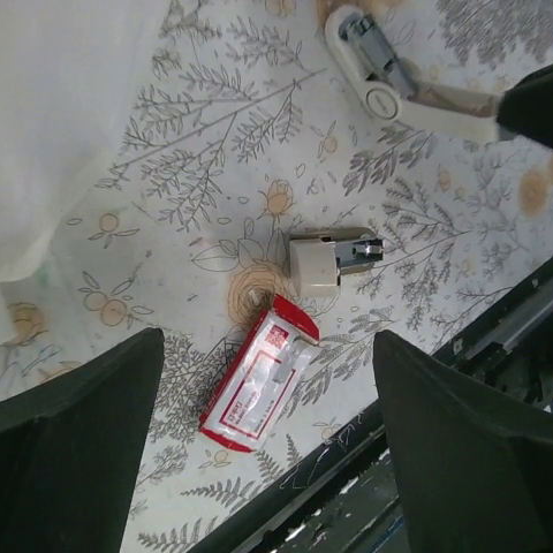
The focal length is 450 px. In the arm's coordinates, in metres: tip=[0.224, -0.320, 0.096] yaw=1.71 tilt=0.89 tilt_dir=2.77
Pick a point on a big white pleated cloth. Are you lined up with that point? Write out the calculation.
Big white pleated cloth: pixel (22, 86)
Spot straight below the gripper: (176, 299)
Gap right in the image: about -0.064 m
Gap up in the image: about 0.085 m
Image right, in the arm's axes = (cos(yaw), sin(yaw)) = (cos(1.71), sin(1.71)) = (-0.139, 0.990)
Image up, in the arm's axes = (-sin(yaw), cos(yaw)) = (-0.990, -0.139)
Move = gap right * image right + gap up * image up = -0.064 * (-0.139, 0.990) + 0.085 * (-0.990, -0.139) = (-0.075, -0.075) m
Target = tip + move = (0.224, -0.320) + (-0.075, -0.075) = (0.149, -0.395) m
Distance to move = sqrt((-0.075)^2 + (-0.075)^2) = 0.106 m
Lined up (within 0.02 m)? 0.106 >= 0.02, so no
